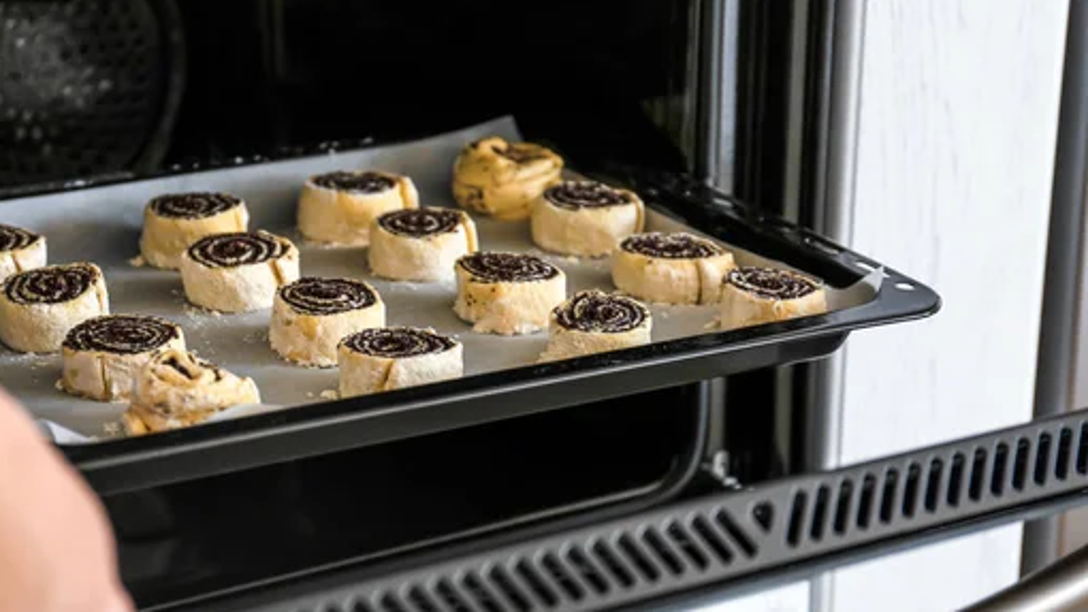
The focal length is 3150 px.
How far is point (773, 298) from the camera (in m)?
1.321
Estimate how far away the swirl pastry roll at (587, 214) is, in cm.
142.8
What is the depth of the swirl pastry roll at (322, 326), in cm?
134.2
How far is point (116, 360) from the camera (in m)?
1.295
